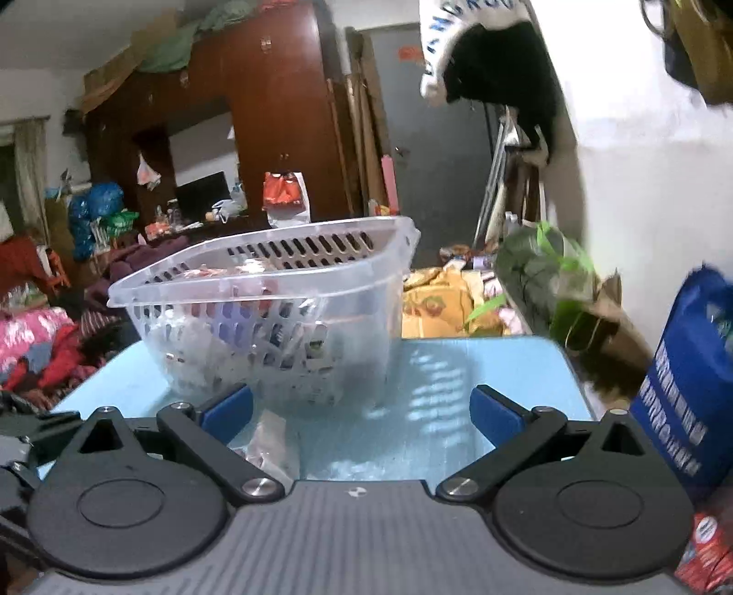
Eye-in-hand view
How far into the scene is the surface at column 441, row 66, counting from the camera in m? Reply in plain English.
0.85m from the camera.
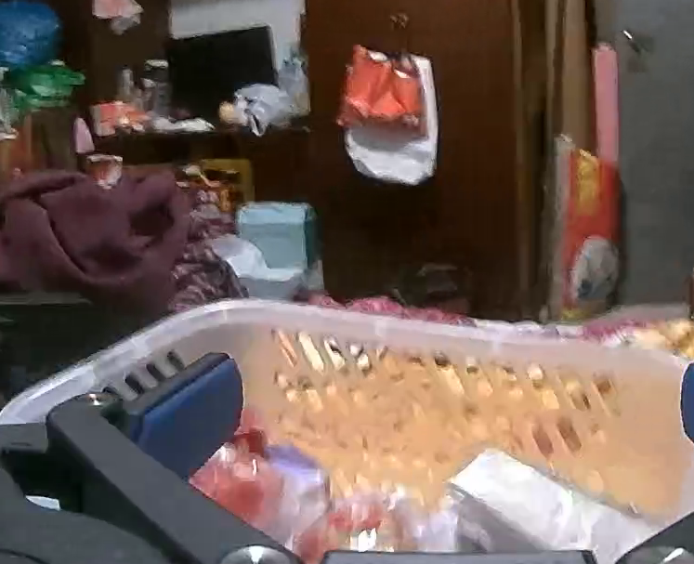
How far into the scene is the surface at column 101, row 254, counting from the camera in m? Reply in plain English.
0.99m from the camera.
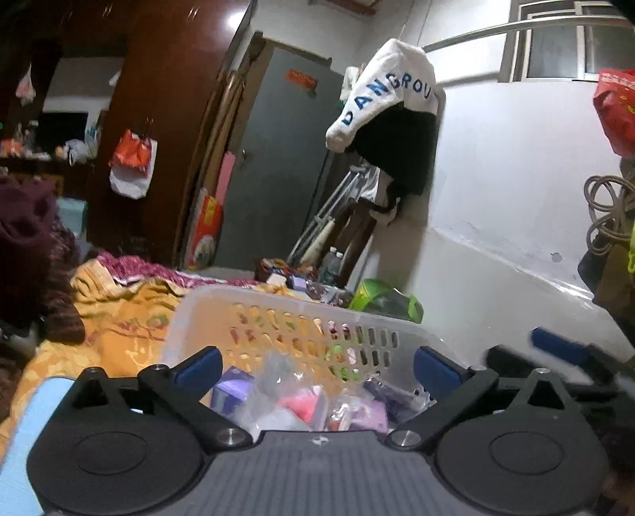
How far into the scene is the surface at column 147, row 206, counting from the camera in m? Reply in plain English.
1.86m from the camera.
